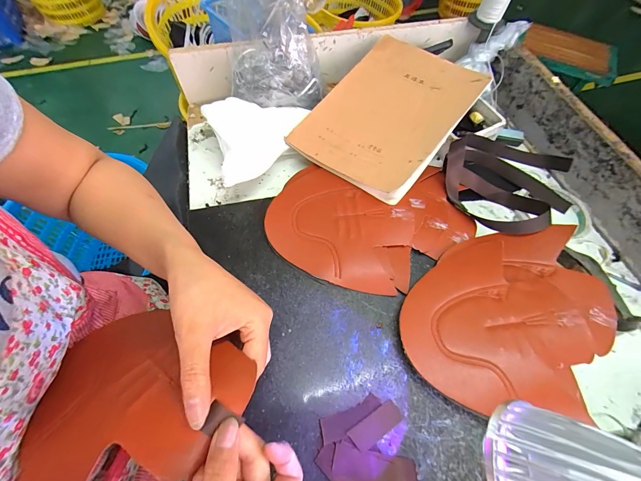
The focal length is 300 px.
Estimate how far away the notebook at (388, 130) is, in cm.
42.8
